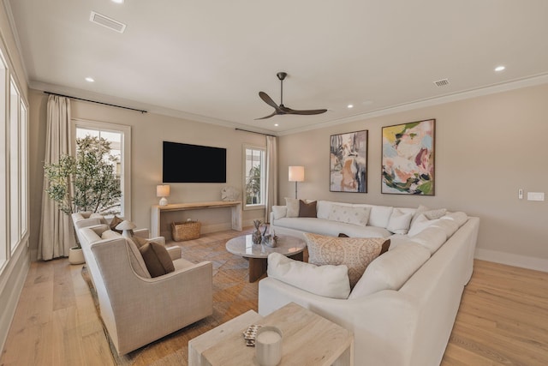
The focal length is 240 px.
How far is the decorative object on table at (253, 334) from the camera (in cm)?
99.0
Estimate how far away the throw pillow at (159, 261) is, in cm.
191.2
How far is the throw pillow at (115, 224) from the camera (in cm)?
308.7
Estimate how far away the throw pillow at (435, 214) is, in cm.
342.6
